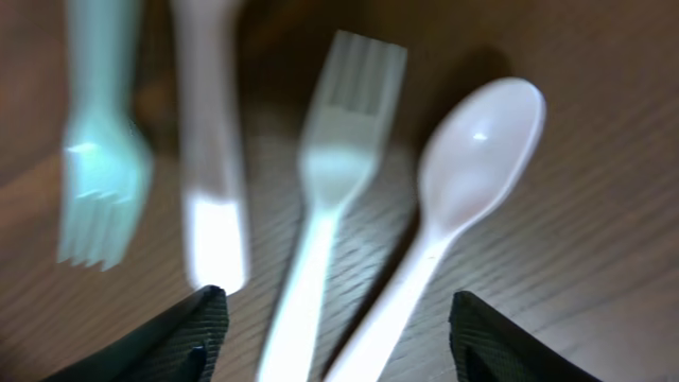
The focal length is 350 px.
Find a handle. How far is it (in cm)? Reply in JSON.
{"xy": [291, 341], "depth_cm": 15.4}
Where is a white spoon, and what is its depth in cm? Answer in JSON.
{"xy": [480, 149], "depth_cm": 12.3}
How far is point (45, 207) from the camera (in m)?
0.13
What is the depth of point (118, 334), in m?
0.15
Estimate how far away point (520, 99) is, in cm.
11.6
